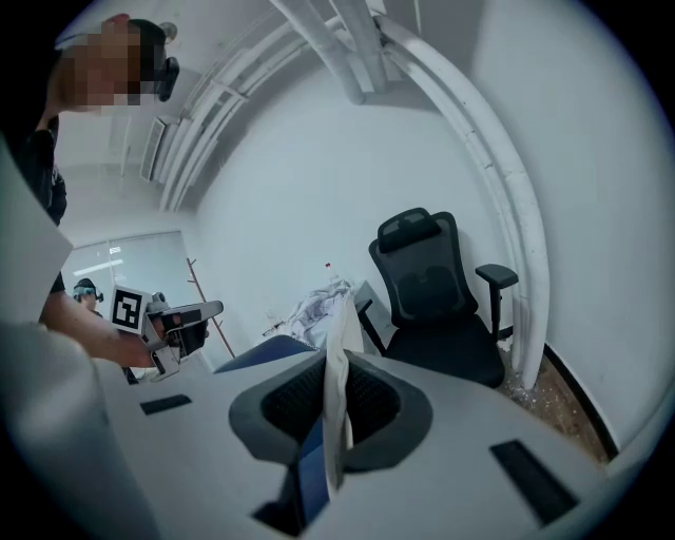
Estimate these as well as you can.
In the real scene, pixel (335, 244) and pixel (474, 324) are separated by 93 cm, point to point.
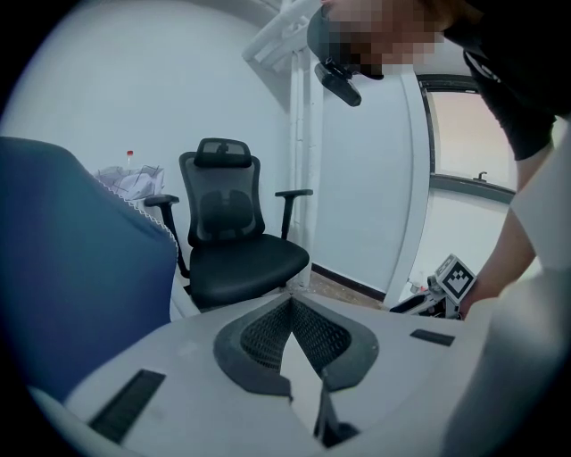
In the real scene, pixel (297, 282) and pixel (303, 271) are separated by 14 cm, point to point.
